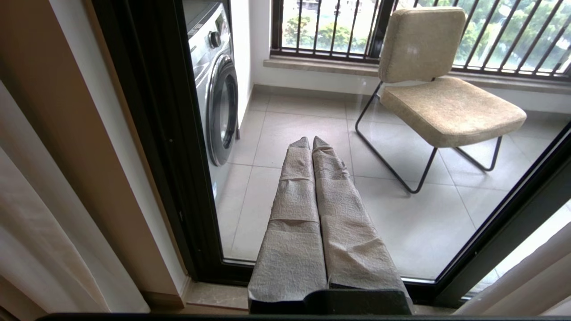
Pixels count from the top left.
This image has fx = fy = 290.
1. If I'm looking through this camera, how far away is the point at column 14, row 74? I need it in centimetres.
Around 47.8 centimetres
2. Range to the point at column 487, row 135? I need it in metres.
Around 1.484 metres
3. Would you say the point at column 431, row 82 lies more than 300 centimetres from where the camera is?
No
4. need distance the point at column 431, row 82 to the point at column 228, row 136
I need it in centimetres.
Around 132.5 centimetres
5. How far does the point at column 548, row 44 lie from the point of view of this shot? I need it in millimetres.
Around 2045 millimetres
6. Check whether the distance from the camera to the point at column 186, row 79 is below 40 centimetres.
No
